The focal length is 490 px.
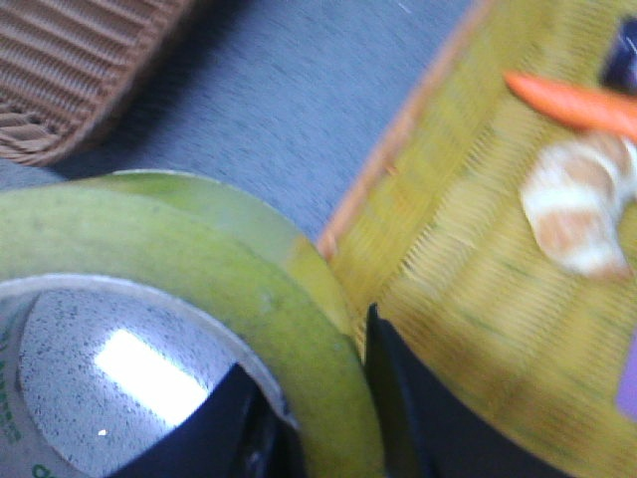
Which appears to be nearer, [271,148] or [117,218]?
[117,218]

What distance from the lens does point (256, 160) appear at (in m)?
0.396

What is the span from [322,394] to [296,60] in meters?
0.379

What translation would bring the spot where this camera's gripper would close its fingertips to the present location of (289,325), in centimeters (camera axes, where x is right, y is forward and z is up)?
(-0.8, -2.3, 1.3)

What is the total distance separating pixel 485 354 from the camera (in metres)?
0.322

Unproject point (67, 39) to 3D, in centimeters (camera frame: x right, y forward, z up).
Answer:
(-21.5, 42.7, 16.3)

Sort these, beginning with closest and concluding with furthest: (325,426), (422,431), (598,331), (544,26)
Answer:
(422,431) < (325,426) < (598,331) < (544,26)

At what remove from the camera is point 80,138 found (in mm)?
335

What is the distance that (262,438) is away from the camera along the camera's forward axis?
8.1 centimetres

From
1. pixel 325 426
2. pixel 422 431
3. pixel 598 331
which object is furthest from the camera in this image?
pixel 598 331

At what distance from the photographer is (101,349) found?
14.8 cm

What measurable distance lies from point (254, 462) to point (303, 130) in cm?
34.7

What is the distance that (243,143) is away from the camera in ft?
1.317

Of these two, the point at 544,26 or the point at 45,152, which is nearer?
the point at 45,152

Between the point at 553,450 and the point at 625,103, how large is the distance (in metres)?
0.238

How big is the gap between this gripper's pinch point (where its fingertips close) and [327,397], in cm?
2.6

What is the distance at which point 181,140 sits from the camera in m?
0.405

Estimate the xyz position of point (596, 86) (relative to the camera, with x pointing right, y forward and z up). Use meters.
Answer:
(0.211, 0.371, 0.106)

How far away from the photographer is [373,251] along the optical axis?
1.052ft

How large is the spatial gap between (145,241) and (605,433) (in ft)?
1.073

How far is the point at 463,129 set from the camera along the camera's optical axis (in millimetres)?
365

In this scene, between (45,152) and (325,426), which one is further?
(45,152)

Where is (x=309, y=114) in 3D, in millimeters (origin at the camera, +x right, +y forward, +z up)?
(-5, 408, 94)

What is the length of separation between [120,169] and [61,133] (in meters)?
0.068

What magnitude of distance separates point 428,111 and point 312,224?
4.62 inches

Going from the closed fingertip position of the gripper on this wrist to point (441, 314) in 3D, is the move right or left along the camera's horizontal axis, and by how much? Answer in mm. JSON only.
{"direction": "right", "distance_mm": 82}

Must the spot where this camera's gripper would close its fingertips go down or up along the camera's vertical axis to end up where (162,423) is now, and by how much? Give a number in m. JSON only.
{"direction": "down", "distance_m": 0.027}
